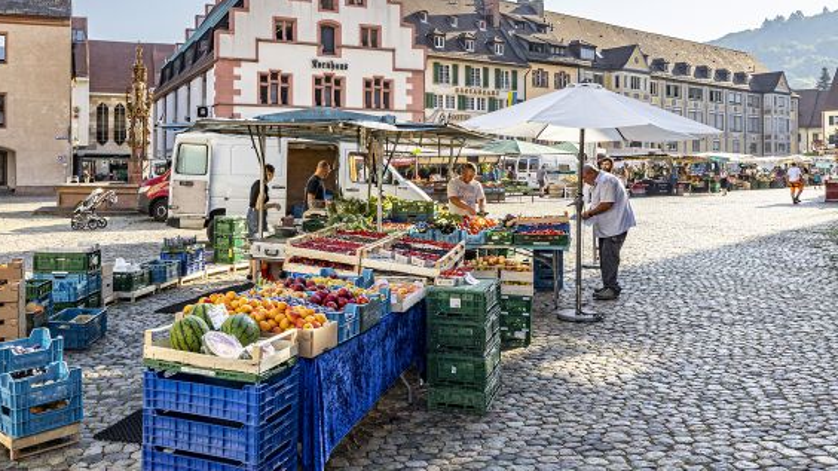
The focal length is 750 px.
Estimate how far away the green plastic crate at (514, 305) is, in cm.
807.8
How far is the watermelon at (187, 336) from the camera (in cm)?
466.0
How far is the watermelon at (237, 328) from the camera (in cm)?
488.3
